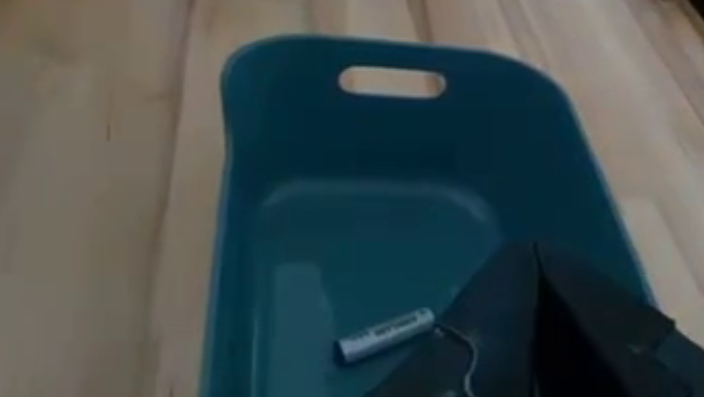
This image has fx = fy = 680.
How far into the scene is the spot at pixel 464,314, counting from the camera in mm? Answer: 78 mm
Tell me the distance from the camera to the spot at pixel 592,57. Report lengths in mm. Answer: 444 mm
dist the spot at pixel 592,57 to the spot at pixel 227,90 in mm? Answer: 283 mm
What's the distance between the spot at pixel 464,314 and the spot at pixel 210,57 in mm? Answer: 340 mm
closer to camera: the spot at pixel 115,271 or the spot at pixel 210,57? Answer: The spot at pixel 115,271
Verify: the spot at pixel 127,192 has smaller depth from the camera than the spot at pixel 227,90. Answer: No
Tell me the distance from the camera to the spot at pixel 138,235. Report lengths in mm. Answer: 307 mm
